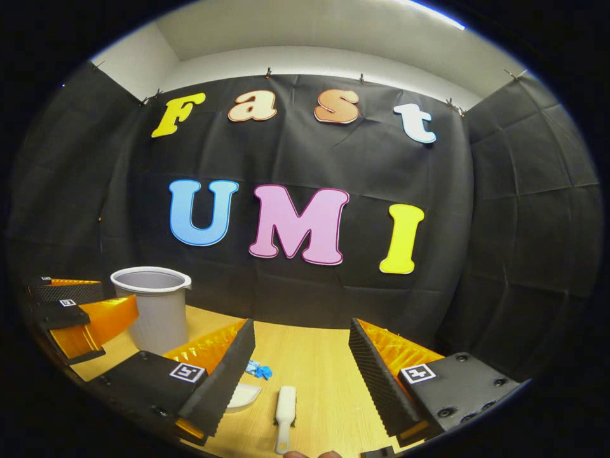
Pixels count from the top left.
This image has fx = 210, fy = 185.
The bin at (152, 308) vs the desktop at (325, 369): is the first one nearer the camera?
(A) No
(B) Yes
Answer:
B
